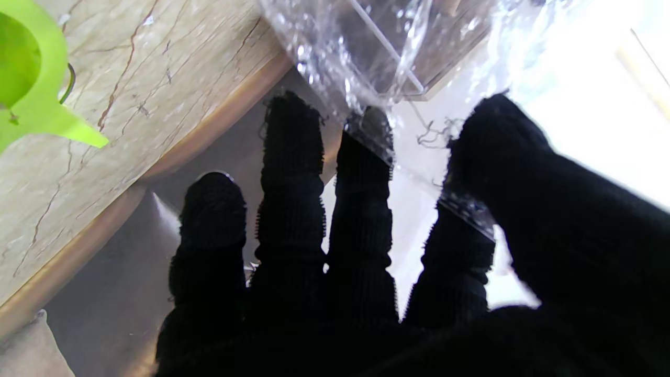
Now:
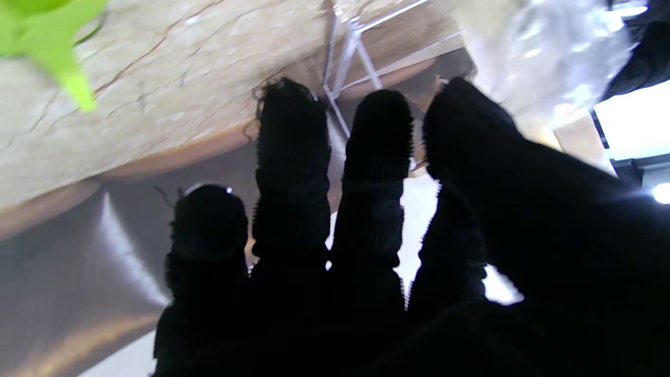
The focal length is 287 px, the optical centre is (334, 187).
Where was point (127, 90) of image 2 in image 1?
[126, 106]
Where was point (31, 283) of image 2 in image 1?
[131, 279]
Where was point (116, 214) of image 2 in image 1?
[169, 208]
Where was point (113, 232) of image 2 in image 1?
[173, 223]
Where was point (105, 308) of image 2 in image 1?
hidden
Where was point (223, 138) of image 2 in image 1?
[230, 108]
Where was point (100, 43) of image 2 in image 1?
[81, 82]
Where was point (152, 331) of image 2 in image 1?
hidden
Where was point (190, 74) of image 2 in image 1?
[173, 68]
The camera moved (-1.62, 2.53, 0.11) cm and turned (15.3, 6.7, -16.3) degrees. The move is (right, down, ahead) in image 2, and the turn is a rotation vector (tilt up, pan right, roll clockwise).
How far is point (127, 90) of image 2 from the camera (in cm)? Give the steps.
Match in image 1: (126, 106)
Lens distortion: small
Without the rotation = (126, 106) rotated by (-15.3, -6.7, 16.3) degrees = (109, 120)
Parallax in y = 120 - 90 = 30 px
Pixels from centre = 120 - 187 = -67 px
Depth = (focal length · move down - pixels from centre · move ahead) / parallax = (287 · 2.53 - (-67) · 0.11) / 30 = (726.11 - (-7.37)) / 30 = 733.48 / 30 = 24.4 cm
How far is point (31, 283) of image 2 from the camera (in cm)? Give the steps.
Match in image 1: (131, 279)
Lens distortion: too large to triangulate
Estimated depth ≈ 34.9 cm
